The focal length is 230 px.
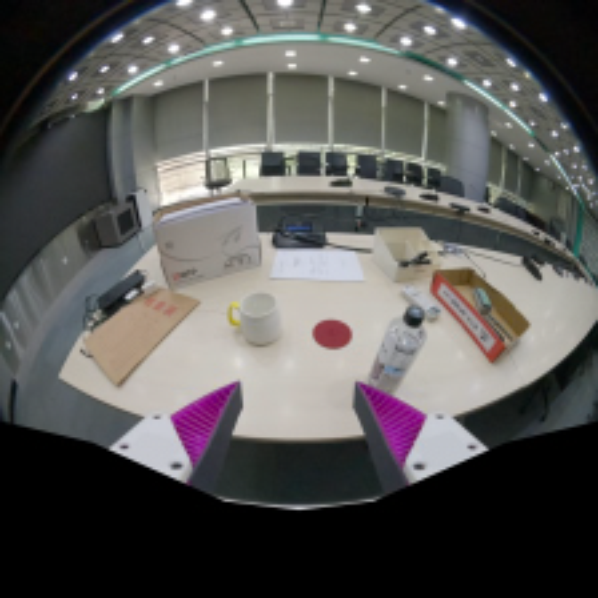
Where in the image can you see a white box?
(209, 241)

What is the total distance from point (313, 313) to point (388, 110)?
602.4 cm

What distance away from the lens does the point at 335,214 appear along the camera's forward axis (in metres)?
2.736

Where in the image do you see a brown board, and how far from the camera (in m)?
(137, 332), 0.521 m

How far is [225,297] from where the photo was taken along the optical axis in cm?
65.9

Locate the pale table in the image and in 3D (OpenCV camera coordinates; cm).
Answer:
(294, 388), at (-1.1, 17.5, 42.7)

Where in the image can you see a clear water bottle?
(401,345)

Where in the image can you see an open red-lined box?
[481,311]

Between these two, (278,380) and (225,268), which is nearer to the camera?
(278,380)

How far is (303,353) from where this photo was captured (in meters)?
0.498

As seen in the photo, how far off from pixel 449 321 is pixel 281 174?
175.27 inches

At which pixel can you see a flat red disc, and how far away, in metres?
[332, 335], 0.540 metres

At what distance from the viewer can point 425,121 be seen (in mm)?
3980

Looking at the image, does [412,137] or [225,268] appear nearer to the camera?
[225,268]

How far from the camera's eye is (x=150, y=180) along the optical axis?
147.93 inches

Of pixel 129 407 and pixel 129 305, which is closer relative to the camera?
pixel 129 407

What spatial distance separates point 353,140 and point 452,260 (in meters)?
5.009

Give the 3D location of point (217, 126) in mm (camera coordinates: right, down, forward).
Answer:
(-1777, -3665, 3734)

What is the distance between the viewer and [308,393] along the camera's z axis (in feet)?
1.373

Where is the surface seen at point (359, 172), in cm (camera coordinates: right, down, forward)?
(127.5, -273.3, 444.2)

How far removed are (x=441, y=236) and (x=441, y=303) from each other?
10.302ft

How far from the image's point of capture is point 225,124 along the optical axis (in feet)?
12.256

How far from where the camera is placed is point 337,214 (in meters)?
2.737
